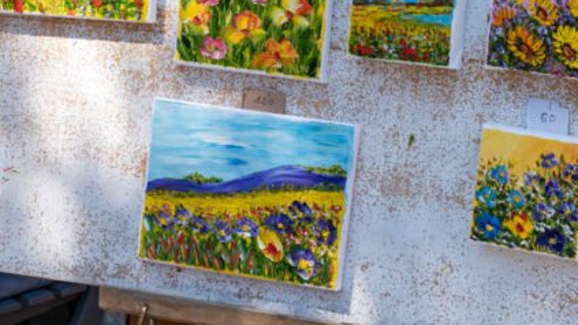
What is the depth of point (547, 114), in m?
2.12
